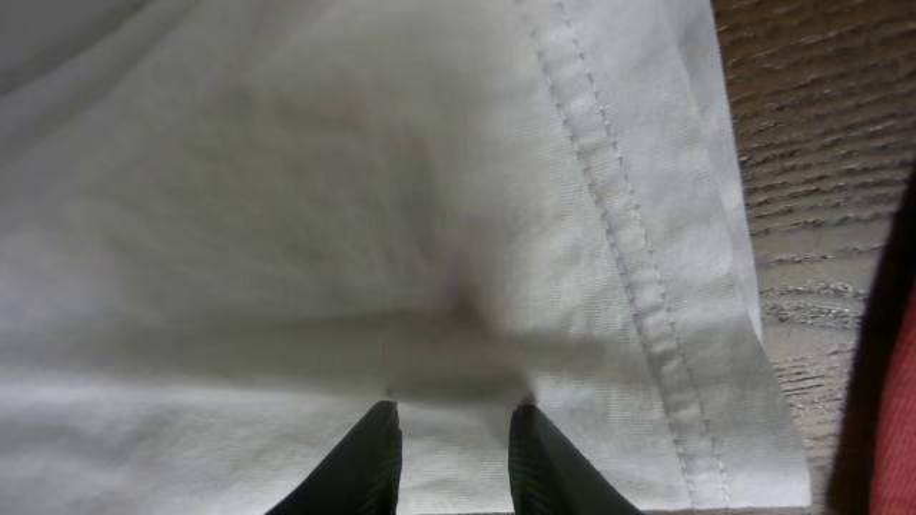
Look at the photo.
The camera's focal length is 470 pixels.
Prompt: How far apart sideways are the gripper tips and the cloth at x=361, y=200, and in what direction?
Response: 0.019m left.

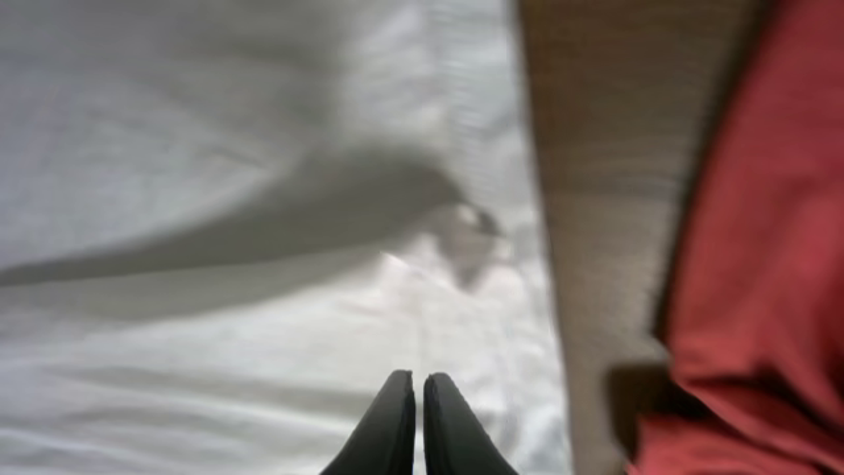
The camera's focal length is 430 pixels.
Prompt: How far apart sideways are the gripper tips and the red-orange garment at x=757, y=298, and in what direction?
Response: 0.103m right.

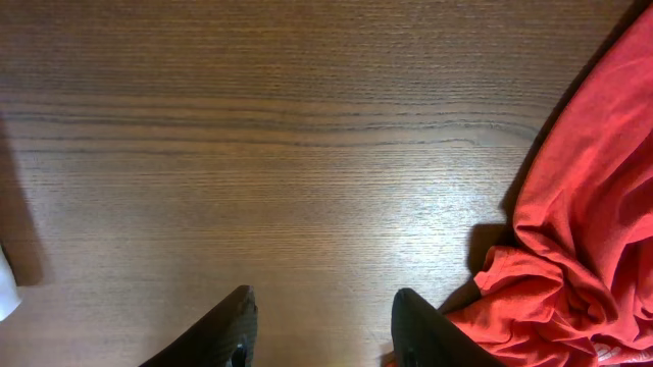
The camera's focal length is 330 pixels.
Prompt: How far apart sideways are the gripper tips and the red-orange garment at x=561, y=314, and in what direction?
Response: 0.180m right.

